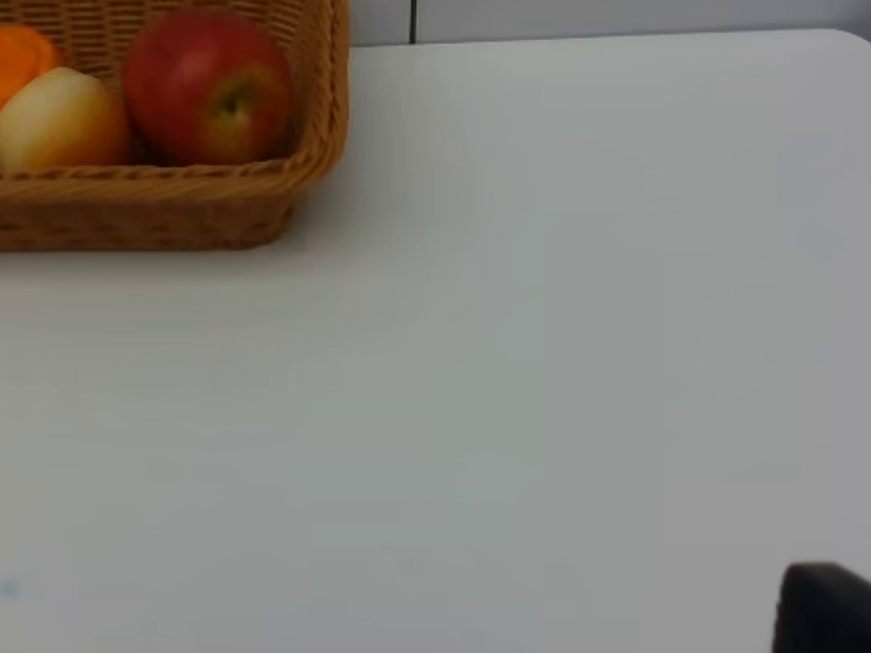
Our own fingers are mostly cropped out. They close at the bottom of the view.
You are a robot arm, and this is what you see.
[request] How far should I advance the hand so its fingertips are level with the red apple seen at (208, 82) in inches? Round it.
[reply] That'd be 17 inches.
[request] The red apple seen at (208, 82) is to the right of the end effector, true?
[reply] No.
